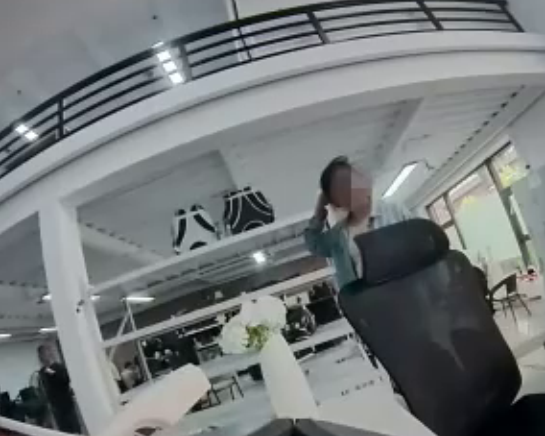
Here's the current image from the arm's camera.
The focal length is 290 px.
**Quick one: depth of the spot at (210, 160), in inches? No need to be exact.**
118 in

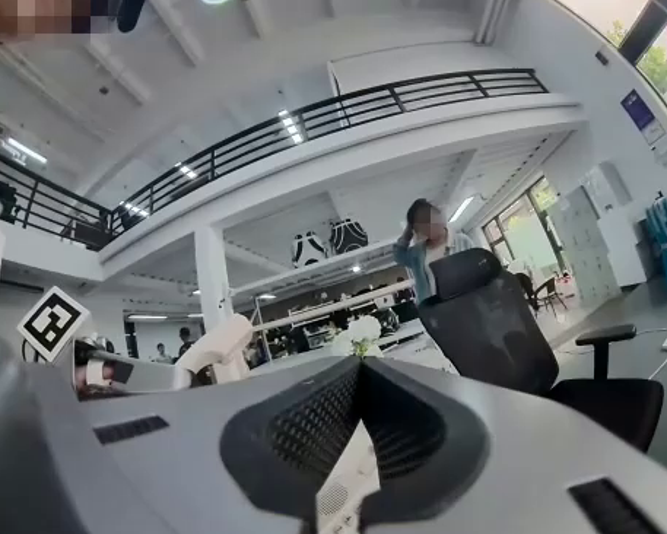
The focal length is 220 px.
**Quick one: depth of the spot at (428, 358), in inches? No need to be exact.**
76 in

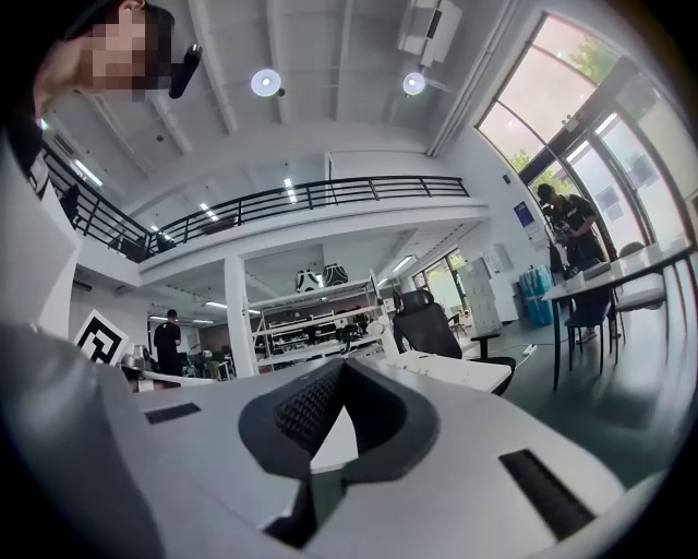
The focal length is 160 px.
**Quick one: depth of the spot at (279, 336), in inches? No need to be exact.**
259 in

